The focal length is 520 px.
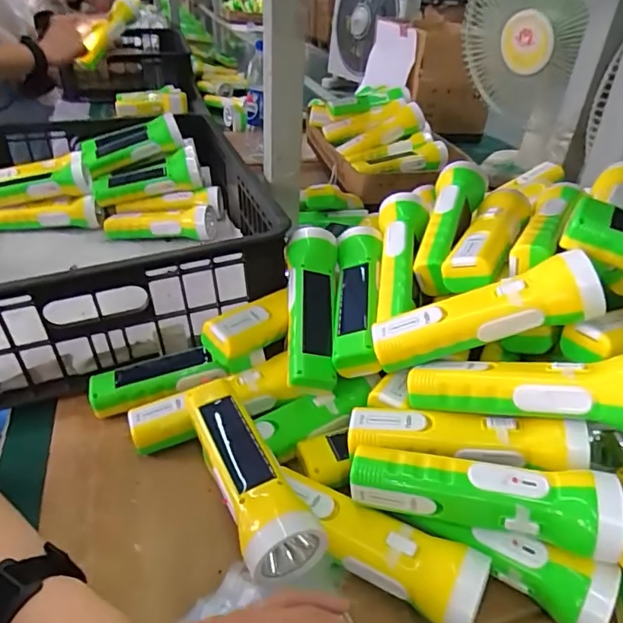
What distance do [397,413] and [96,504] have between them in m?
0.254

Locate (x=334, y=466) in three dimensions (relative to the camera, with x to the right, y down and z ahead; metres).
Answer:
(0.018, 0.122, 0.409)

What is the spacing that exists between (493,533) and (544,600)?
49 mm

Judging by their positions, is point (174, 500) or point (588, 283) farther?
point (174, 500)

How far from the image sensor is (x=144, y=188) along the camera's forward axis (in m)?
0.849

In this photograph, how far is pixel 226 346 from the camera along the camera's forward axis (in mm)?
461

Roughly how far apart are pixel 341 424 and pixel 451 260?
16.7cm

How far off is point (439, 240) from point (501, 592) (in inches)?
11.22

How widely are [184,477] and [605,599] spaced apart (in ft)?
1.029

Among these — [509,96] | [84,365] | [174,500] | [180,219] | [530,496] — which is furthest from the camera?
[509,96]

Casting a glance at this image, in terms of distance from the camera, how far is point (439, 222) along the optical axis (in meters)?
0.491

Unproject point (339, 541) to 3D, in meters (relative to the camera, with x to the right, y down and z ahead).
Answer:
(0.019, 0.157, 0.356)

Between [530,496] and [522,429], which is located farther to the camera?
[522,429]

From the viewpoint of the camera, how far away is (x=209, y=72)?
2085 mm

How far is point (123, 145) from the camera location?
35.19 inches

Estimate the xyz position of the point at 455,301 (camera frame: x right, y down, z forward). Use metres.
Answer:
(0.115, -0.008, 0.413)

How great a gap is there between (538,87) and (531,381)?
0.992 m

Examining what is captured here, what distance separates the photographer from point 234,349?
0.465 m

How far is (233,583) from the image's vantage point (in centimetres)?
34.7

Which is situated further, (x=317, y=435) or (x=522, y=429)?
(x=317, y=435)

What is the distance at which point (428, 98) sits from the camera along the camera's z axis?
51.77 inches

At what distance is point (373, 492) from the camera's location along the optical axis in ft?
1.171

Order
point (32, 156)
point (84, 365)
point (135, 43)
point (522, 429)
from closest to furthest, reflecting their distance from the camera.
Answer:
point (522, 429) < point (84, 365) < point (32, 156) < point (135, 43)
